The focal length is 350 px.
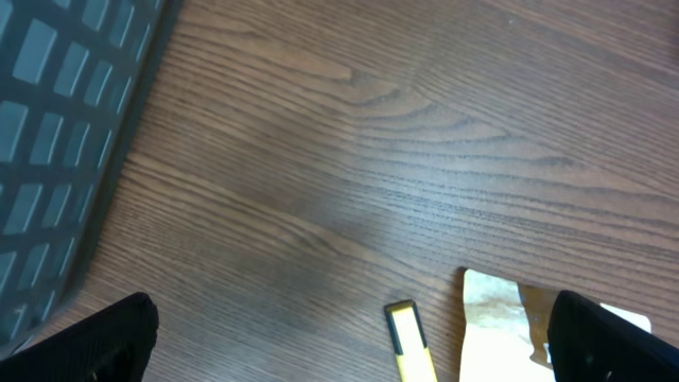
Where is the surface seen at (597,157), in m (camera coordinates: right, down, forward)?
(0.206, -0.028, 0.276)

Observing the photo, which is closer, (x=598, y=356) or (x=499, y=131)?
(x=598, y=356)

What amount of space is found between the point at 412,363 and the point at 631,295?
18.7 cm

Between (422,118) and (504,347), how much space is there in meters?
0.177

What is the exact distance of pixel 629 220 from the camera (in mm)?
275

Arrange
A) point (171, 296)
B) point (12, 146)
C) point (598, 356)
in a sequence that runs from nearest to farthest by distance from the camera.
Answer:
1. point (598, 356)
2. point (12, 146)
3. point (171, 296)

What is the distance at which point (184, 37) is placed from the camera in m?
0.267

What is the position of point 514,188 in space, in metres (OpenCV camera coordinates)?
(0.136, -0.003, 0.273)

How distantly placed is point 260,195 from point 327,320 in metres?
0.110

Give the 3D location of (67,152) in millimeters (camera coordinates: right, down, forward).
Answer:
(-150, -22, 186)

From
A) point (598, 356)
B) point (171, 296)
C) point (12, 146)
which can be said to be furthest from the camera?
point (171, 296)

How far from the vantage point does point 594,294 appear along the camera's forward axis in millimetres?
273

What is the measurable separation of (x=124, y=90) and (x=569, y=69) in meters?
0.332

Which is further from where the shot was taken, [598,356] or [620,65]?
[620,65]

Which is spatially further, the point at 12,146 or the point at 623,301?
the point at 623,301

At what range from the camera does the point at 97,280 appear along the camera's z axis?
26.1 centimetres

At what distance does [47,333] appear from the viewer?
0.852 feet

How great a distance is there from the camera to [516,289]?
0.270 m

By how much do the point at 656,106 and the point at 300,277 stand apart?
12.54 inches

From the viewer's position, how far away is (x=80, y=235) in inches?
9.01

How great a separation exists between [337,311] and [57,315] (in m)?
0.213

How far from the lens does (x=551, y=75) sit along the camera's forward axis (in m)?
0.276

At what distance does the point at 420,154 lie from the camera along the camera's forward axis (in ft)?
0.890
